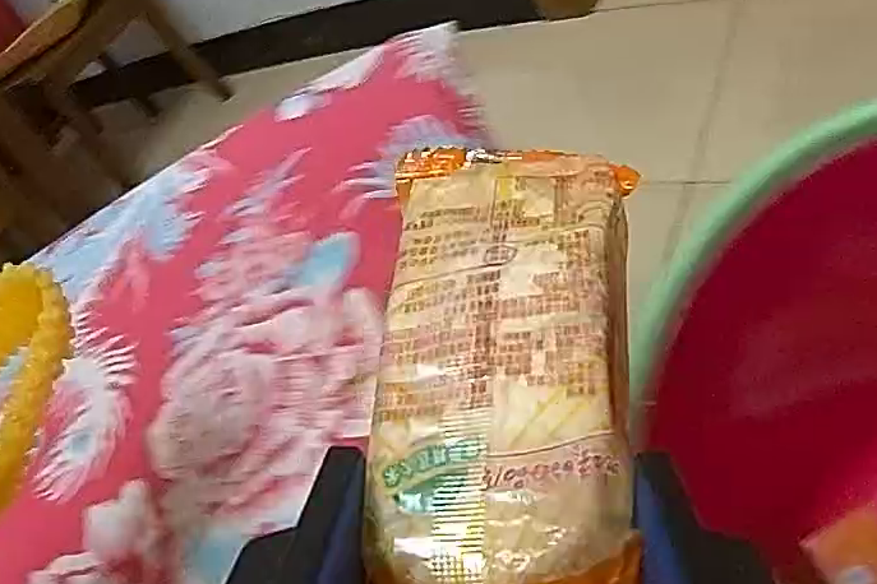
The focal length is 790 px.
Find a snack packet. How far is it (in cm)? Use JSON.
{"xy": [495, 509], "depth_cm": 10.5}
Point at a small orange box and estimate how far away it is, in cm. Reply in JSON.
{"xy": [858, 561], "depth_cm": 36.0}
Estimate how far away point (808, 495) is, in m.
0.385
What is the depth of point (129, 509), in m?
0.275
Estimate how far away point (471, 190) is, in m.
0.147
